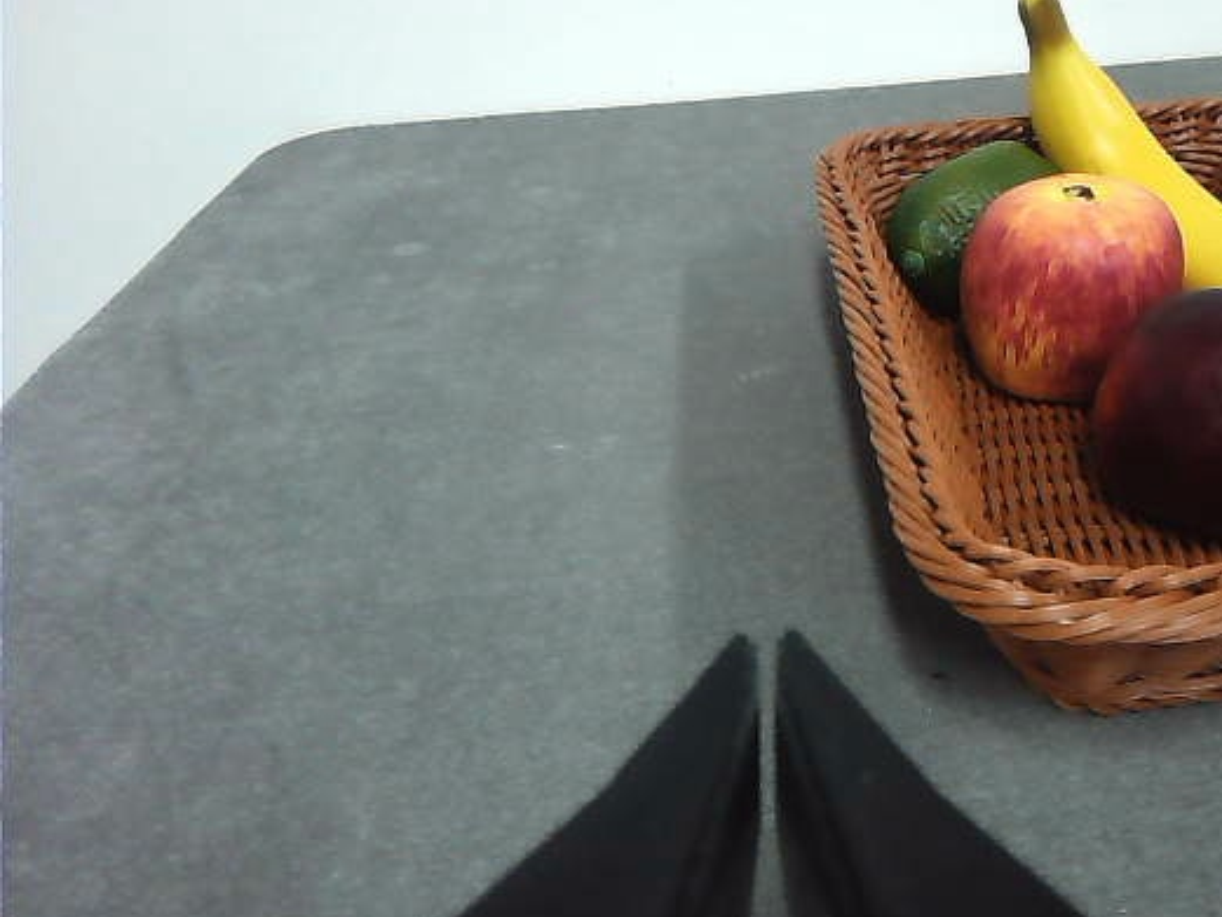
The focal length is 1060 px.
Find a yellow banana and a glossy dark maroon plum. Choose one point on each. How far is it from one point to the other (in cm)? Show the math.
Yellow banana: pixel (1091, 132), depth ≈ 39.3 cm
Glossy dark maroon plum: pixel (1216, 420), depth ≈ 26.5 cm
Gap in the image plane ≈ 10.5 cm
Depth gap = 39.3 - 26.5 = 12.8 cm
Total distance = √(gap in the image plane² + depth gap²) = √(10.5² + 12.8²) = 16.6 cm
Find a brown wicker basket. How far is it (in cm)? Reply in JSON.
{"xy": [1117, 613], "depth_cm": 20.7}
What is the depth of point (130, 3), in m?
0.646
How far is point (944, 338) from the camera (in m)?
0.387
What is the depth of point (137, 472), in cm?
37.1
